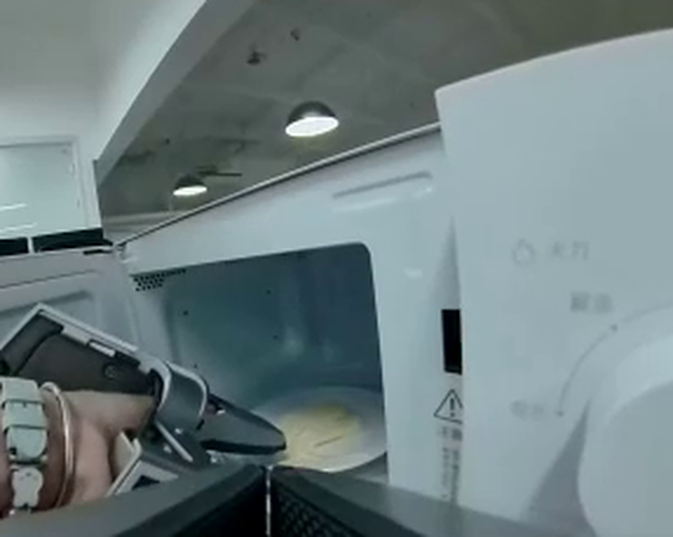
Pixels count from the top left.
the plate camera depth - 0.29 metres.
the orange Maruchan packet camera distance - Orange Maruchan packet not found.
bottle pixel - Not in frame.
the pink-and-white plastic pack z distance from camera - Not in the image.
